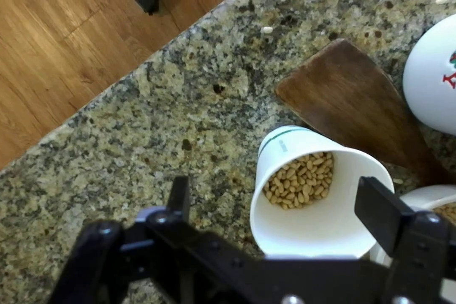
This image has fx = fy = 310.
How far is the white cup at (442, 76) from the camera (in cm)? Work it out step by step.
Actual span ≈ 8.6 cm
Opposite edges: (442, 20), (442, 131)
Span in the image = 131 - 20 = 111 px
Depth = focal length × actual span / span in the image = 310 × 8.6 / 111 = 24.0 cm
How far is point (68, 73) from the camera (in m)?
1.149
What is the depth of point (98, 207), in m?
0.329
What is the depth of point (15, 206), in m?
0.335
